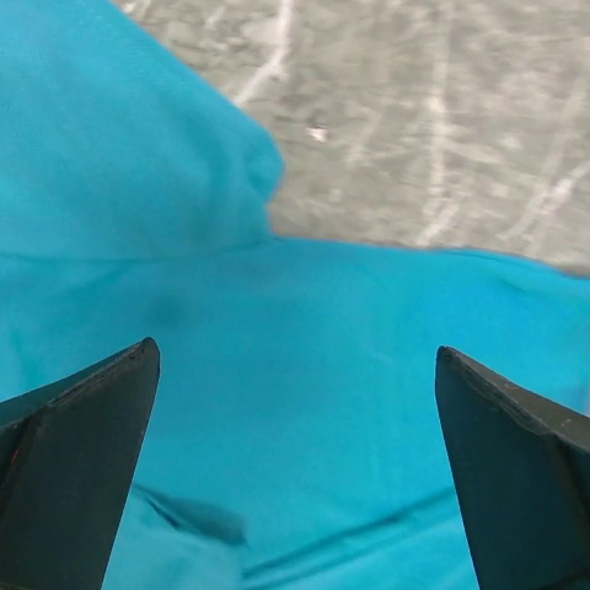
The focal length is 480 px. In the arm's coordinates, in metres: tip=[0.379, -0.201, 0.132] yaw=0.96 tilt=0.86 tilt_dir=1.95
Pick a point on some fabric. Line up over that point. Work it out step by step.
Fabric: pixel (90, 226)
Spot straight below the gripper: (182, 295)
Gap right in the image ≈ -0.040 m
Gap up in the image ≈ 0.035 m
Image right, in the arm's axes = (cos(yaw), sin(yaw)) = (cos(0.96), sin(0.96)) = (0.574, 0.819)
Image up, in the arm's axes = (-sin(yaw), cos(yaw)) = (-0.819, 0.574)
Move = gap right * image right + gap up * image up = -0.040 * (0.574, 0.819) + 0.035 * (-0.819, 0.574) = (-0.052, -0.013) m
Goal = tip + move = (0.379, -0.201) + (-0.052, -0.013) = (0.327, -0.214) m
Length of the move = sqrt((-0.052)^2 + (-0.013)^2) = 0.054 m
Lined up to begin with (within 0.02 m)? 0.054 >= 0.02, so no
